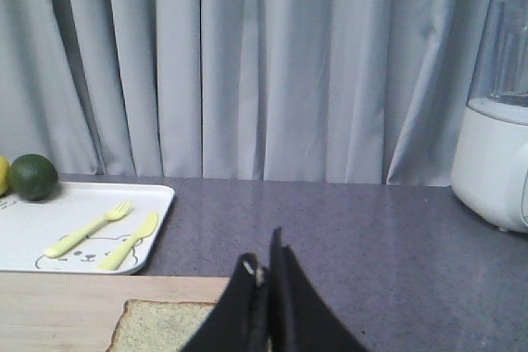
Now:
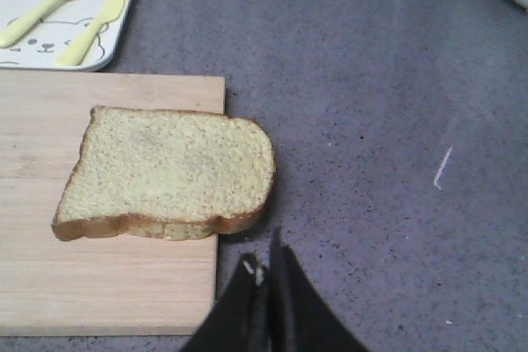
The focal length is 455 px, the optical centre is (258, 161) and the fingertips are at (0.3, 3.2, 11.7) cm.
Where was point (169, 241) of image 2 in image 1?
out of view
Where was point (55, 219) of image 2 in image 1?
out of view
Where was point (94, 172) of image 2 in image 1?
out of view
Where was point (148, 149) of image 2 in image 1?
[172, 335]
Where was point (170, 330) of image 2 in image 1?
out of view
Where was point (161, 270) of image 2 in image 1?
out of view
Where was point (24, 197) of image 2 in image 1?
out of view
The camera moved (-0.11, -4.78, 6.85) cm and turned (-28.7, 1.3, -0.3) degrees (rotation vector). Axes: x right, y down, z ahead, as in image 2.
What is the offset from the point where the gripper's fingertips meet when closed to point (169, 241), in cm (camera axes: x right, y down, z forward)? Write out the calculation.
Match in image 1: out of view, so can't triangulate
Depth ≈ 30.6 cm
Right of the camera = (x - centre x) * depth / focal length = (169 - 258) * 30.6 / 455 = -6.0 cm
Down from the camera = (y - centre y) * depth / focal length = (241 - 161) * 30.6 / 455 = 5.4 cm
Offset = (right, down, depth) - fingertips = (-6.0, 5.4, 30.6) - (0.3, 3.2, 11.7) = (-6.3, 2.2, 18.9) cm
Would closing now pinch that exact spot? no
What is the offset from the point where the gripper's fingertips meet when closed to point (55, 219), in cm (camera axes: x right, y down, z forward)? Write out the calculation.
Match in image 1: out of view, so can't triangulate
Depth ≈ 29.1 cm
Right of the camera = (x - centre x) * depth / focal length = (55 - 258) * 29.1 / 455 = -13.0 cm
Down from the camera = (y - centre y) * depth / focal length = (219 - 161) * 29.1 / 455 = 3.7 cm
Offset = (right, down, depth) - fingertips = (-13.0, 3.7, 29.1) - (0.3, 3.2, 11.7) = (-13.3, 0.5, 17.4) cm
Would closing now pinch that exact spot? no
